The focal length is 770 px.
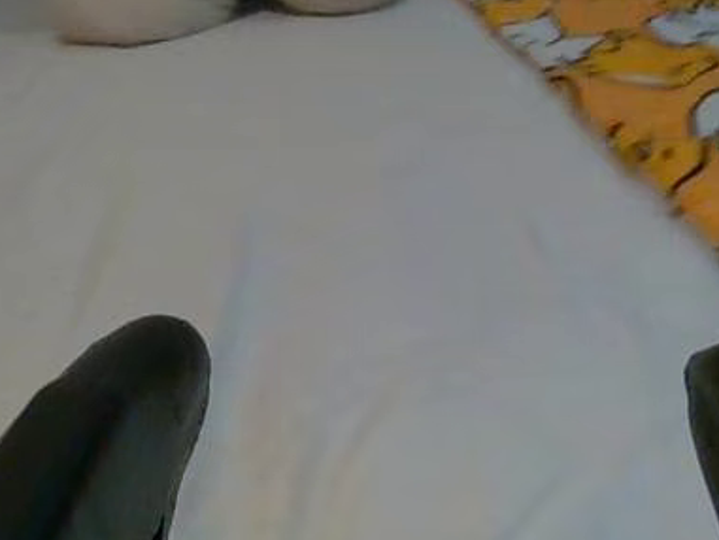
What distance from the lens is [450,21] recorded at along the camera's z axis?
93.4 cm

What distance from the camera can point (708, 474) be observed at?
0.315ft

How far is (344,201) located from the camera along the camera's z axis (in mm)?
558

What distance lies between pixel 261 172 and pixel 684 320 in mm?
345

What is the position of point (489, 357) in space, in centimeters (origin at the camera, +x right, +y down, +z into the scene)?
(6.7, 4.5, 38.5)

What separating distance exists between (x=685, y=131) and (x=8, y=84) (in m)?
0.718

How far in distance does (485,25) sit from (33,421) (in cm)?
89.9

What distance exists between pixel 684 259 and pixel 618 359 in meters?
0.108

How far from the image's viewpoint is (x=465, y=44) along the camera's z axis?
0.854 metres

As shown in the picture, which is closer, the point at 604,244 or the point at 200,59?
the point at 604,244

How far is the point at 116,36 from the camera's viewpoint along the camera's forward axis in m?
0.978

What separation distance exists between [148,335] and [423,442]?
256mm

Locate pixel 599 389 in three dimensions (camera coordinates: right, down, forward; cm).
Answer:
(11.3, 5.7, 35.6)

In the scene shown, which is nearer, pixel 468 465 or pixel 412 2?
pixel 468 465

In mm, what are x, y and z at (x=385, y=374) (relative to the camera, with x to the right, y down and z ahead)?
(14, 53, 381)

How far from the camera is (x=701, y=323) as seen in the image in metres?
0.390

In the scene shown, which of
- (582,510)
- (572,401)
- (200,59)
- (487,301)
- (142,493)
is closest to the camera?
(142,493)

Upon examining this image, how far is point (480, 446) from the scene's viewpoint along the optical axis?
332 mm

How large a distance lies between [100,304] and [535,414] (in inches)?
10.54

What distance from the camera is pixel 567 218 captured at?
19.77 inches

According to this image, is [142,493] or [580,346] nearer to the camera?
[142,493]

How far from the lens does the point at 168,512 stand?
94 millimetres

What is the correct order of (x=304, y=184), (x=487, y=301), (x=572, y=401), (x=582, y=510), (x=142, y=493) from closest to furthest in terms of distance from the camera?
(x=142, y=493)
(x=582, y=510)
(x=572, y=401)
(x=487, y=301)
(x=304, y=184)
